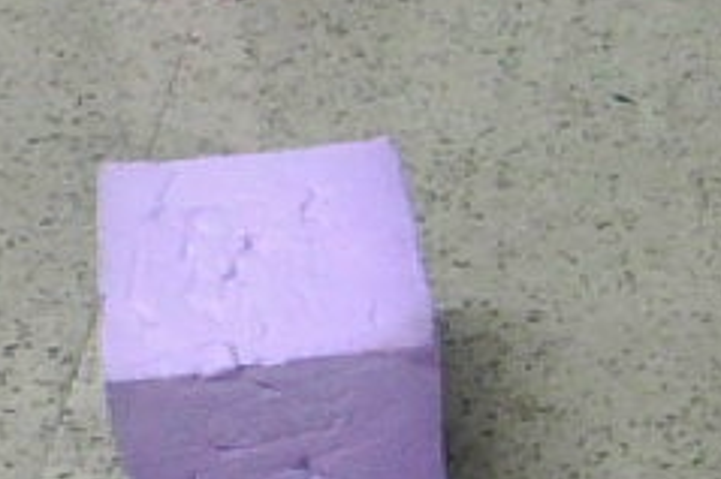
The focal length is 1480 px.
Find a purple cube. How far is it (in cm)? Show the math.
Position in the image: (273, 366)
Edge pixels: (108, 380), (437, 339)
Size in the image = sqrt((437 - 108)^2 + (380 - 339)^2) = 332 px
Physical size ≈ 5.6 cm
Depth = focal length * physical size / size in the image = 1480 * 5.6 / 332 = 25.0 cm
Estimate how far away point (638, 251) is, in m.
0.36
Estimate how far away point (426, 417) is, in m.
0.27
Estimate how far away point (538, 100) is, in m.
0.40
